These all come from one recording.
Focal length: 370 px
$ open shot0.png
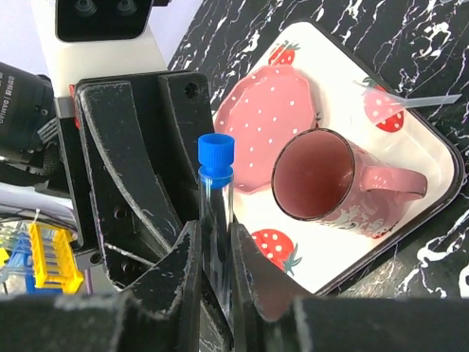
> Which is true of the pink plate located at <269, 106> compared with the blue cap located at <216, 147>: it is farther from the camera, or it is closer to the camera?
farther
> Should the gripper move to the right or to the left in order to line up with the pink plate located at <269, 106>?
right
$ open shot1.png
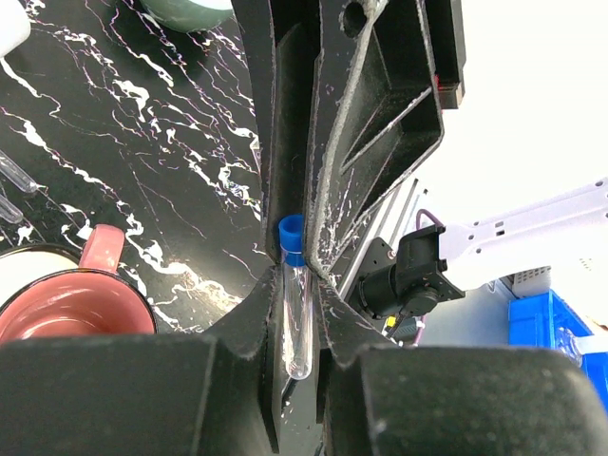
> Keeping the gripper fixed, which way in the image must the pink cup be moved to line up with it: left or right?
right
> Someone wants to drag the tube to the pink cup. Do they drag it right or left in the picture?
left
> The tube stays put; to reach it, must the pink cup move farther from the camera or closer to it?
closer
